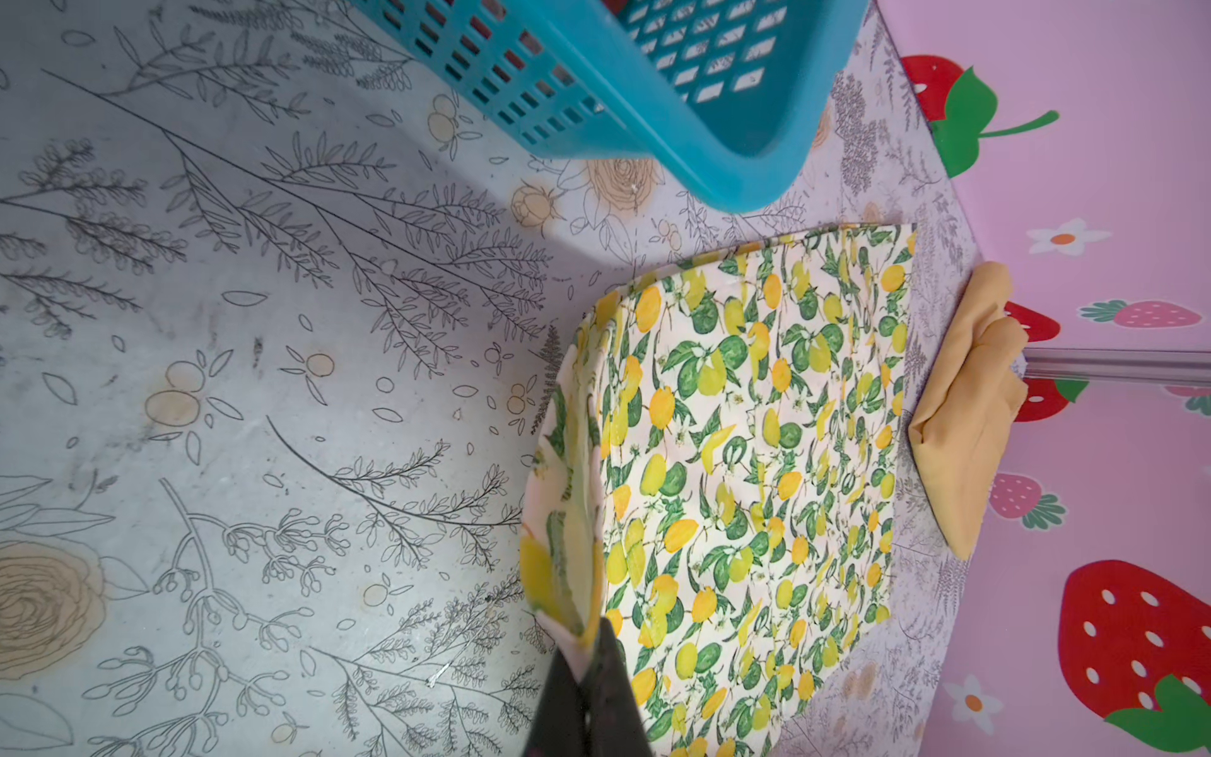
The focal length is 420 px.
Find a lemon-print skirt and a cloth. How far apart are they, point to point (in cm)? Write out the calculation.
Lemon-print skirt: at (713, 484), depth ~ 26.0 cm
Cloth: at (973, 398), depth ~ 41.8 cm
Difference across the image ~ 30.9 cm
Depth difference = 41.8 - 26.0 = 15.8 cm
Total distance = sqrt(difference across the image**2 + depth difference**2) = sqrt(30.9**2 + 15.8**2) = 34.7 cm
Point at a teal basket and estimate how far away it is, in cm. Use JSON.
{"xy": [691, 82], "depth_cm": 15.0}
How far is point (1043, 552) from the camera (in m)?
0.581
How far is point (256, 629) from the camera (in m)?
0.154
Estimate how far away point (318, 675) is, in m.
0.167
